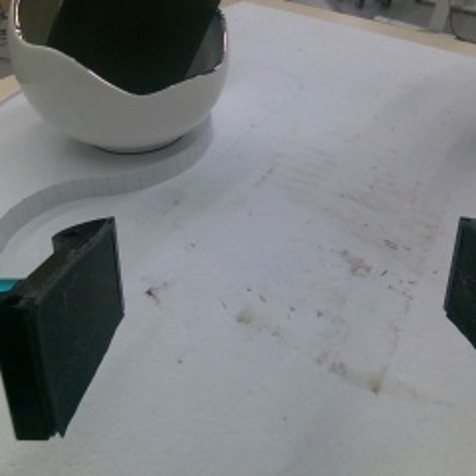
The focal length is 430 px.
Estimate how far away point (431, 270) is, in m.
0.251
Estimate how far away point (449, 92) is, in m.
0.435
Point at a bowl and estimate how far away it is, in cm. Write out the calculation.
Pixel: (123, 88)
Edges: (16, 76), (225, 76)
Apparent span = 225 - 16 = 209 px
Actual span ≈ 12.3 cm
Depth = focal length × actual span / apparent span = 430 × 12.3 / 209 = 25.3 cm
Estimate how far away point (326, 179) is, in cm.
31.0
